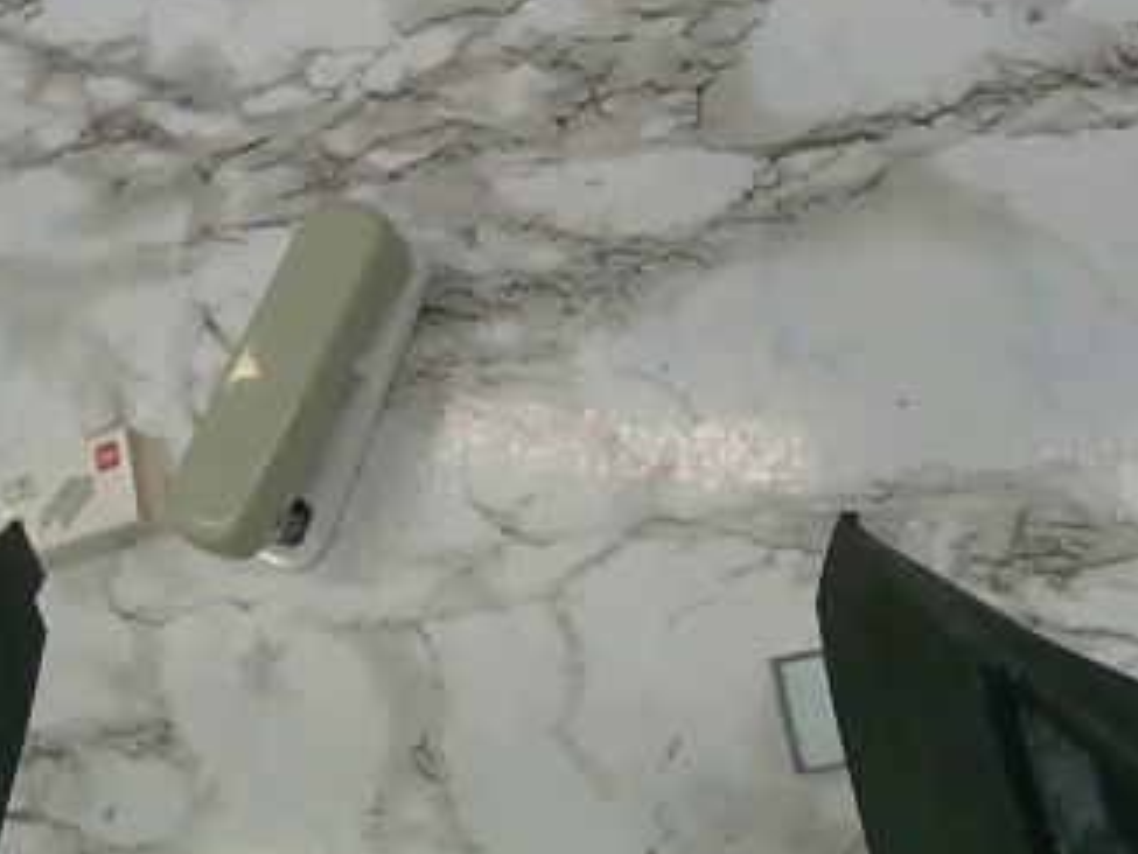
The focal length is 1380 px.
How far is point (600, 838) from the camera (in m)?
0.365
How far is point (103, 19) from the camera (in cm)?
47.7
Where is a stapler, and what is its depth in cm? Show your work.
Pixel: (267, 470)
Opposite edges: (228, 553), (395, 226)
Size in the image = sqrt((395 - 228)^2 + (553 - 226)^2) = 367 px
True size ≈ 10.1 cm
Depth = focal length * true size / size in the image = 1380 * 10.1 / 367 = 38.0 cm
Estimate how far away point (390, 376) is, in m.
0.404
